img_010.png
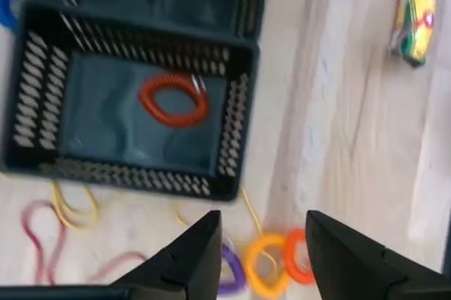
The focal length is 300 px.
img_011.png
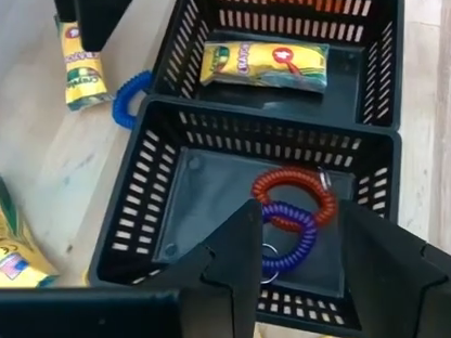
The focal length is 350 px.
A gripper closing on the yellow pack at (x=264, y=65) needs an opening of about 3.3 centimeters.
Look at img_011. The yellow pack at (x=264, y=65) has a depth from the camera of 25.6 centimeters.
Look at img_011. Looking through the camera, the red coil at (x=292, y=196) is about 24.2 centimeters away.
